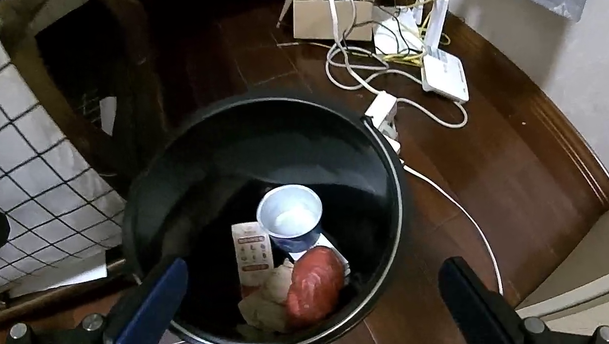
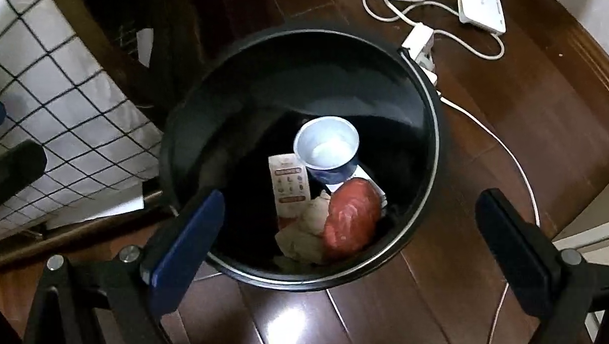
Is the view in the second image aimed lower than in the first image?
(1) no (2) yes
(2)
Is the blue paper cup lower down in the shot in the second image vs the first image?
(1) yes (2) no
(2)
